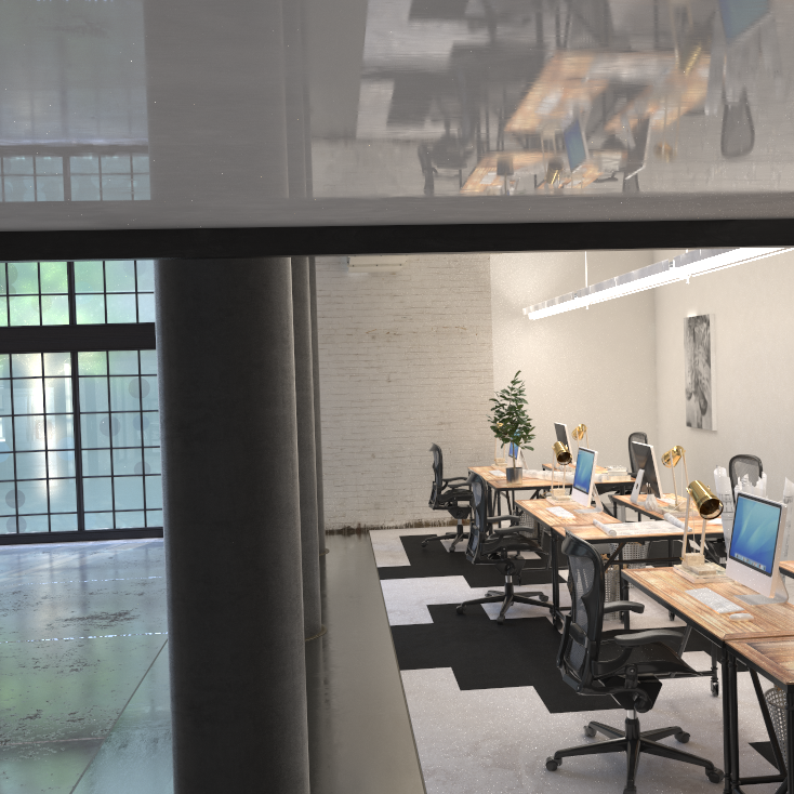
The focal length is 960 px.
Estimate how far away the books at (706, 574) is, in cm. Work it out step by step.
Edge pixels: (675, 572), (724, 569)
Physical span ~ 26.0 cm
Apparent span = sqrt((724 - 675)**2 + (572 - 569)**2) = 49 px
Distance = focal length * physical span / apparent span = 960 * 26.0 / 49 = 509.4 cm
